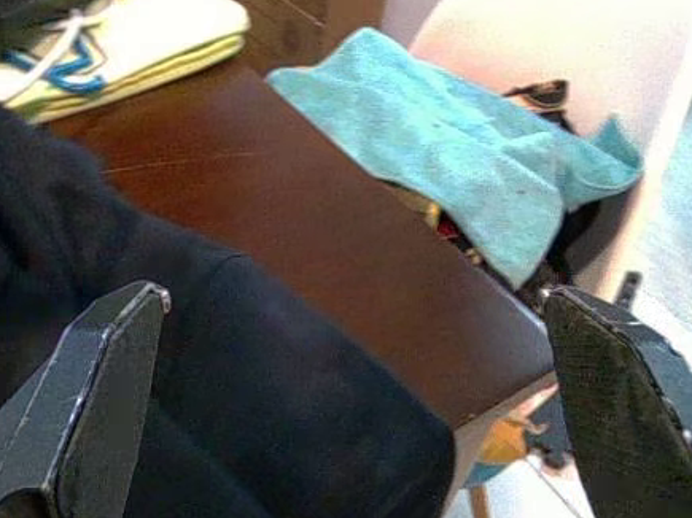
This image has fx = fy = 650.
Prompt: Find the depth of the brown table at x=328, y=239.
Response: Approx. 13.4 inches

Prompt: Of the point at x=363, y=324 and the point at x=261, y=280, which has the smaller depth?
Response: The point at x=261, y=280

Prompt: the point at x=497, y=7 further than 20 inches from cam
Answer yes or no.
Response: Yes

